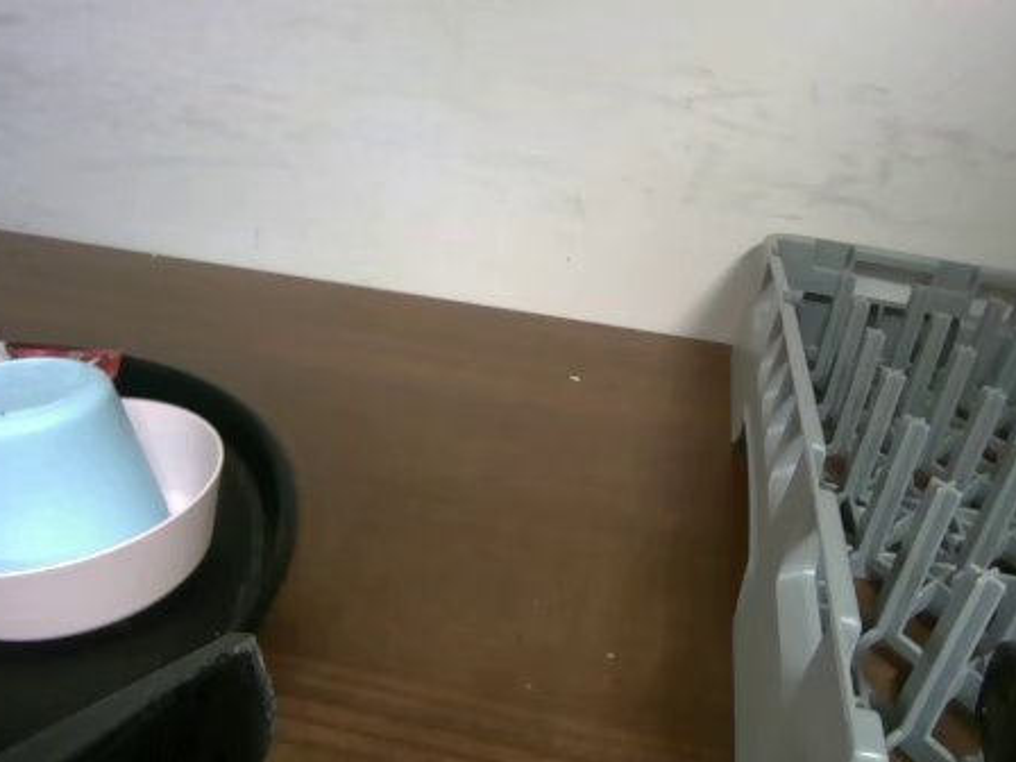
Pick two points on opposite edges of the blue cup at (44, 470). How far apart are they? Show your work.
Physical span ≈ 7.6 cm
Edges: (17, 360), (66, 558)
Apparent span = √((66 − 17)² + (558 − 360)²) = 204 px
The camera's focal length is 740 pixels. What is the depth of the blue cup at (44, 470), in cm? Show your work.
Distance from the camera = focal length × physical span ÷ apparent span = 740 × 7.6 ÷ 204 = 27.6 cm
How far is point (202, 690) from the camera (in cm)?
8.0
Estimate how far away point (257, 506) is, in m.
0.357
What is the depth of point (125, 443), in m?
0.283
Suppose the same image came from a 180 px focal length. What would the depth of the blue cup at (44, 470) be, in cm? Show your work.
Distance from the camera = focal length × physical span ÷ apparent span = 180 × 7.6 ÷ 204 = 6.7 cm
